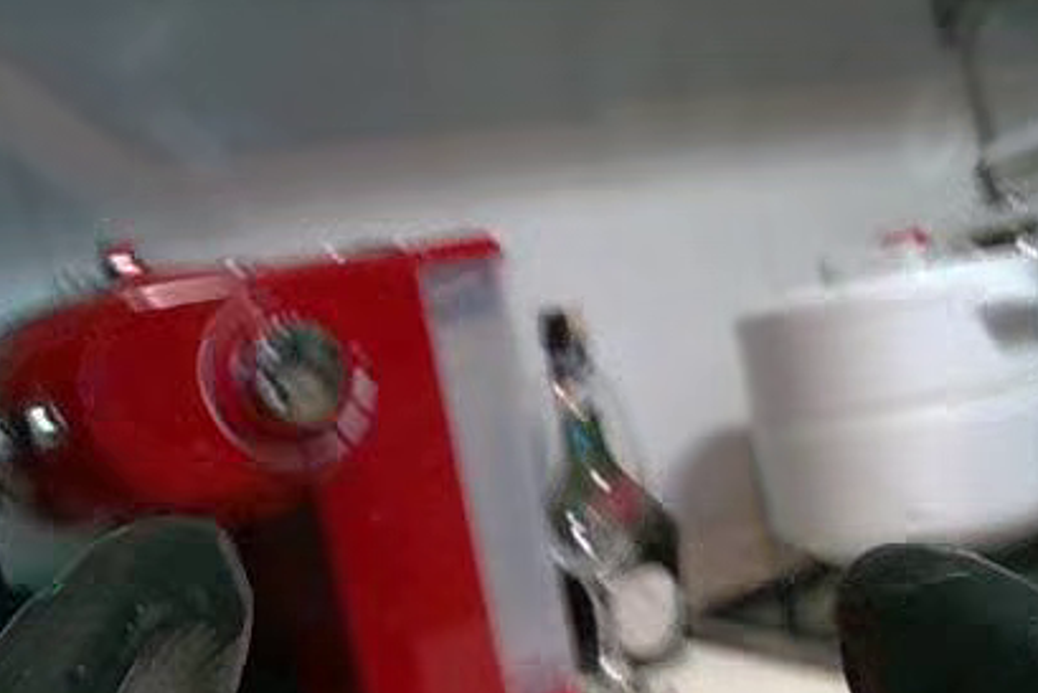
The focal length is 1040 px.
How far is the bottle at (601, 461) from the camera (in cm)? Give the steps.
Real size ~ 22.1 cm
Endpoints: (575, 322), (640, 663)
Apparent size = sqrt((640 - 575)**2 + (663 - 322)**2) = 347 px
Depth = focal length * real size / apparent size = 1040 * 22.1 / 347 = 66.2 cm
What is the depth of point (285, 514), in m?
0.477
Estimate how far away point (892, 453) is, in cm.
60.6
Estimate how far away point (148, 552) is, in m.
0.083
